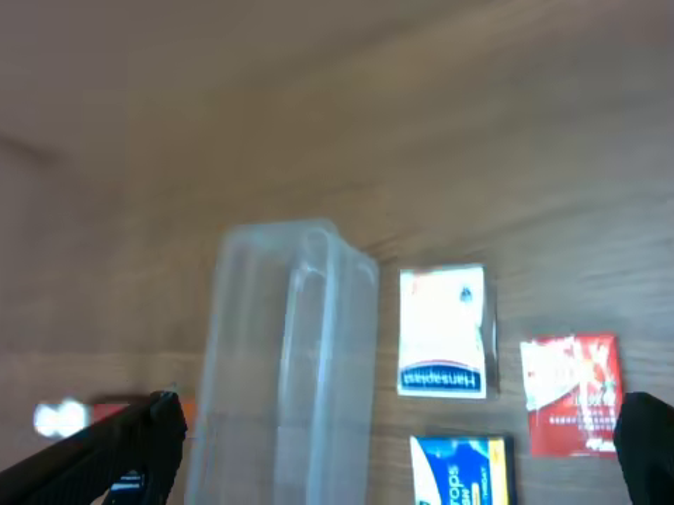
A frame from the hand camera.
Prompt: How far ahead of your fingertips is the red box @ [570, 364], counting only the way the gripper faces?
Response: Approx. 21.2 centimetres

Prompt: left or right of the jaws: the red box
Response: Right

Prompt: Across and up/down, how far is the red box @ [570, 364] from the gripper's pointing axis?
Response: Right: 13.5 centimetres / down: 15.4 centimetres

